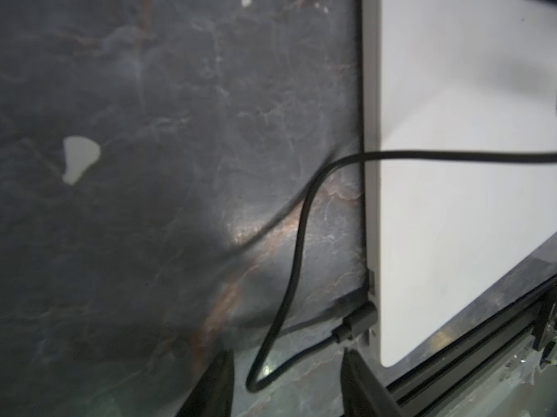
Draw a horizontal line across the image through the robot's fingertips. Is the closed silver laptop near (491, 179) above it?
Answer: yes
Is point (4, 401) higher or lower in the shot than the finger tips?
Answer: lower
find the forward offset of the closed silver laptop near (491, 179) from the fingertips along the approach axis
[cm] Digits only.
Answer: 6.7
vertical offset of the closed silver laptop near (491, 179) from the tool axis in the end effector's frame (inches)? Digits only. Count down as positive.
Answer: -1.5
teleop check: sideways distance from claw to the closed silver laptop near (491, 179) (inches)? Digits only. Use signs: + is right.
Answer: +4.1
